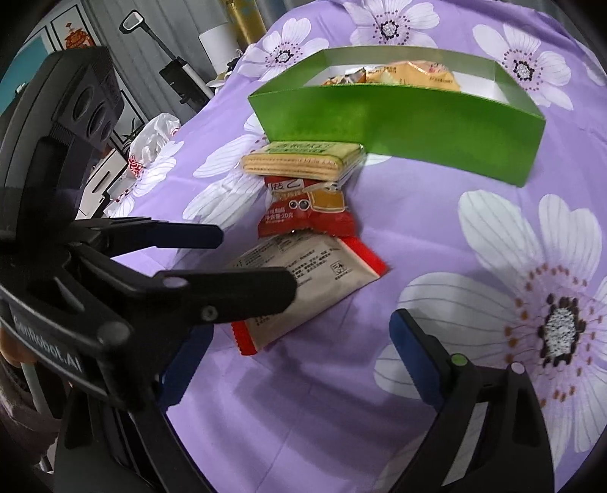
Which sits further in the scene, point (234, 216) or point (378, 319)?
point (234, 216)

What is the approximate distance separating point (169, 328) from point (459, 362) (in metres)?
0.10

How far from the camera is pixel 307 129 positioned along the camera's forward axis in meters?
0.21

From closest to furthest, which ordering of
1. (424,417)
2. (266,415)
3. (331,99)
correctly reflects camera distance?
(424,417)
(266,415)
(331,99)

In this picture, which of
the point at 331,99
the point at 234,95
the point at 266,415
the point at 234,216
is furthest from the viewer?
the point at 234,95

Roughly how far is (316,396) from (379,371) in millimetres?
34

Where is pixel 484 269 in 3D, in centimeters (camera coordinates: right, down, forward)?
(10.9, 1.3, 11.1)

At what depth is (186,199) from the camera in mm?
243

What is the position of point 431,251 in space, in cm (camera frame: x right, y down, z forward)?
(7.9, 0.3, 13.0)

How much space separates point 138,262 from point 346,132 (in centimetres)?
25.0

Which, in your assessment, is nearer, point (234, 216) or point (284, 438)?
point (284, 438)

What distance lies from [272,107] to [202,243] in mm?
146

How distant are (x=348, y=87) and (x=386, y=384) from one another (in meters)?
0.20

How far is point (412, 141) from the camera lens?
0.17 metres

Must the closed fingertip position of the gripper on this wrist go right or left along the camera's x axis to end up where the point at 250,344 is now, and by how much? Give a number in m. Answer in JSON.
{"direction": "left", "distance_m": 0.031}

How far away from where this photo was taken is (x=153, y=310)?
49mm

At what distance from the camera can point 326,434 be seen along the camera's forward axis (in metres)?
0.09

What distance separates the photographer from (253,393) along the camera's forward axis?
0.11 meters

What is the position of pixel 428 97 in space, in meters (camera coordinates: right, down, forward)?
(0.088, -0.107, 0.123)

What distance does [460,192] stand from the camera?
148 millimetres

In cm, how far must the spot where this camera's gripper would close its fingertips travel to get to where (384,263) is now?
5.4

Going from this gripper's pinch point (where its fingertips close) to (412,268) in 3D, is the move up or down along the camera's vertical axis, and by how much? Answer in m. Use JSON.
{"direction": "up", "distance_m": 0.024}

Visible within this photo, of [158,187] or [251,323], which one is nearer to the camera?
[251,323]

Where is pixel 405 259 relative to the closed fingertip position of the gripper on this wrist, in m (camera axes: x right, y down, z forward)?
(0.060, -0.029, 0.004)

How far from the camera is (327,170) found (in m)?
0.17

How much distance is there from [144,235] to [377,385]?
0.524 feet

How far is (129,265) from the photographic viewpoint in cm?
20.8
